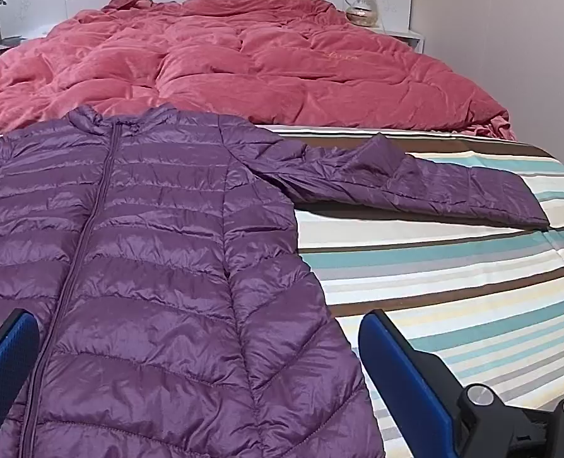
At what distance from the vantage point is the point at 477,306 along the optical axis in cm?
36.6

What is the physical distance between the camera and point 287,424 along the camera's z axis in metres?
0.22

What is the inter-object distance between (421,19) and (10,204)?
2714 mm

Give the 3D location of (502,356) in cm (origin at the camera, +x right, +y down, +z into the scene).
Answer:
(21.6, 12.1, 31.4)

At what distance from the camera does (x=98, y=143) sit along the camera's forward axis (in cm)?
51.3

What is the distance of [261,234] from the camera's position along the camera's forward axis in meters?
0.39

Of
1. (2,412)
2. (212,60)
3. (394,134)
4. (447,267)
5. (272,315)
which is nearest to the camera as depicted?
(2,412)

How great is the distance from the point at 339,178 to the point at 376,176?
2.24 inches

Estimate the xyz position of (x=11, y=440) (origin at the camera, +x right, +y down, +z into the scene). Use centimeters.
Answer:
(-15.7, 13.7, 16.9)

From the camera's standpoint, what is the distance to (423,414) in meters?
0.09

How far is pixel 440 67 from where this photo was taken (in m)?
1.07

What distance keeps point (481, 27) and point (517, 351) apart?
2014 millimetres

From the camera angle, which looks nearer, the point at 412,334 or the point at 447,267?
the point at 412,334

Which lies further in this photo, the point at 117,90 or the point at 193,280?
the point at 117,90

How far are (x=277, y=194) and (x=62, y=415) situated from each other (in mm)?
331

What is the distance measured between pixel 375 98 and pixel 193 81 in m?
0.45

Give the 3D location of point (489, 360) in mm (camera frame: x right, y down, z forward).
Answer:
(198, 121, 311)

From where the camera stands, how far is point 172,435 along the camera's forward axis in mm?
209

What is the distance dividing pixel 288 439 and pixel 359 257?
0.761 ft

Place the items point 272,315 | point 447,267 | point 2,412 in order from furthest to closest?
point 447,267 → point 272,315 → point 2,412

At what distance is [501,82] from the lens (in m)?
1.65

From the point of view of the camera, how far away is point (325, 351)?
0.916 feet

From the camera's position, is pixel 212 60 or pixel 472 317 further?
pixel 212 60
